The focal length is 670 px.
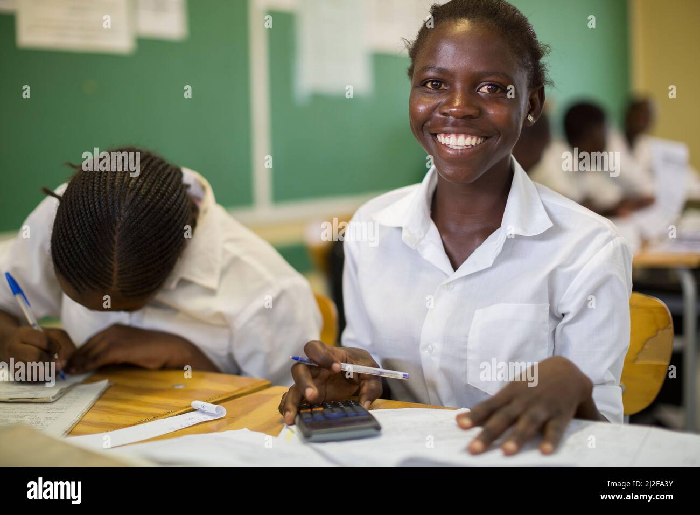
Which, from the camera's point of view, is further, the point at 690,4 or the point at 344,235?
the point at 690,4

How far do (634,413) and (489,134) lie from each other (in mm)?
625

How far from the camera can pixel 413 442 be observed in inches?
34.7

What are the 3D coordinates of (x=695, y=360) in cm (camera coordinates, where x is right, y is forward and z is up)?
(131, 255, -39)

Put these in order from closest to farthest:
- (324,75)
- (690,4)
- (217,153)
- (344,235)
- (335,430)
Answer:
(335,430)
(344,235)
(217,153)
(324,75)
(690,4)

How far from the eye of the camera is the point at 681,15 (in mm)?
7207

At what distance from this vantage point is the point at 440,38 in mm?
1179

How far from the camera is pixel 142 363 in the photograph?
136 centimetres

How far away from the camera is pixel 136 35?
296 centimetres

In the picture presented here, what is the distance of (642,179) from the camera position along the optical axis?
4742mm

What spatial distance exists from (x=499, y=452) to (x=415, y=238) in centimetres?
56

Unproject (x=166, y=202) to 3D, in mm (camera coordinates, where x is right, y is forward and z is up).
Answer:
(-338, 1242, 102)

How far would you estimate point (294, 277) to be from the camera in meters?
1.49

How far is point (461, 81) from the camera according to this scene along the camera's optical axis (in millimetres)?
1153

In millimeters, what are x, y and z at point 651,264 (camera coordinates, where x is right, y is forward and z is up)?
(1189, 2654, -29)

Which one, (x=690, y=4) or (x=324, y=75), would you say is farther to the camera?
(x=690, y=4)

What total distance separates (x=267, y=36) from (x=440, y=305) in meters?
2.86

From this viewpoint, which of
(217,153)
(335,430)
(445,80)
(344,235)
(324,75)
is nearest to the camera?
(335,430)

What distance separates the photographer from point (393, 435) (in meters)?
0.92

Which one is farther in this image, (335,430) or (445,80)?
(445,80)

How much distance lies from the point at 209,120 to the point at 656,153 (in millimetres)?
2217

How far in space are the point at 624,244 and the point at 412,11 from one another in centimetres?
393

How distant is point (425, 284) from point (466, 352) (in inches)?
6.1
